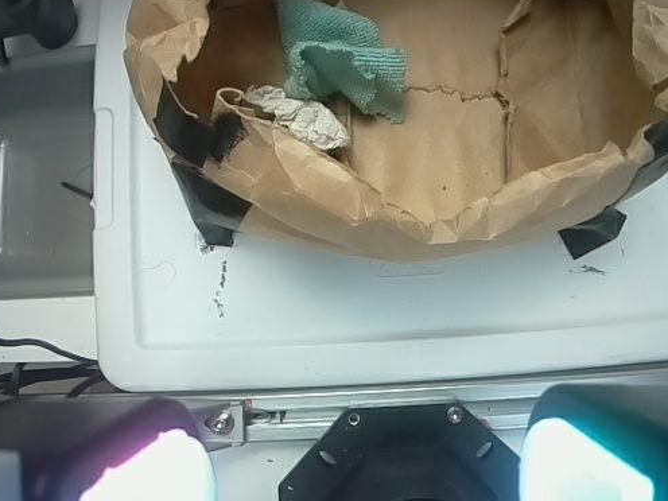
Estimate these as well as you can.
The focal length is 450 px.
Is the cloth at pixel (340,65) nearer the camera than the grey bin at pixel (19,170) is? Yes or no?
Yes.
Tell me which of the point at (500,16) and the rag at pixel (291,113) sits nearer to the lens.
rag at pixel (291,113)
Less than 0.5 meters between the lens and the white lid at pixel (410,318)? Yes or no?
Yes.
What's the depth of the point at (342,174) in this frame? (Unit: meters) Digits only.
0.161
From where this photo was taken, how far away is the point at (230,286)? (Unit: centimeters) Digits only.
28.7
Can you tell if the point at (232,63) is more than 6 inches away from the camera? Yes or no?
Yes.
